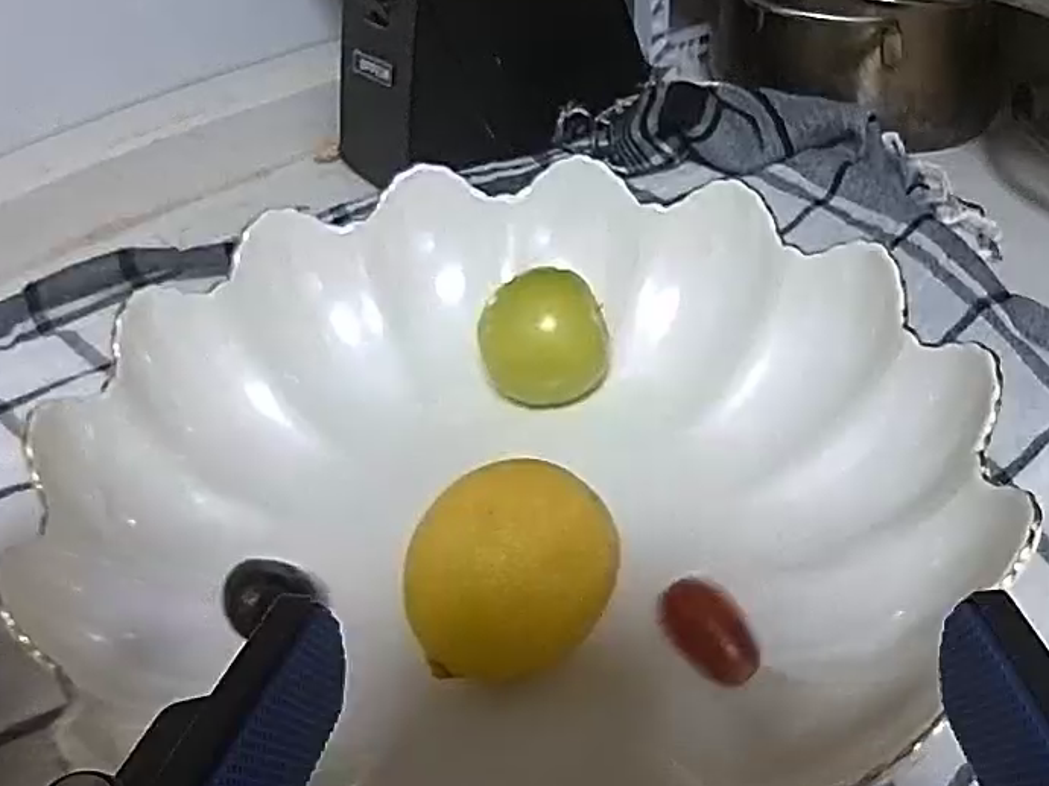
Question: Which direction, right or left, would a robot push the red grape to get it to the lemon?
Answer: Left

Question: Going by the photo, to move the lemon to where the white scalloped bowl at 780,431 is, would you go right or left?
Answer: Right

Question: Relative position in the image: is the red grape right or left of the green round fruit at 540,335?
Answer: Right

Question: With respect to the red grape, does the green round fruit at 540,335 appear down or up in the frame?
Answer: Up

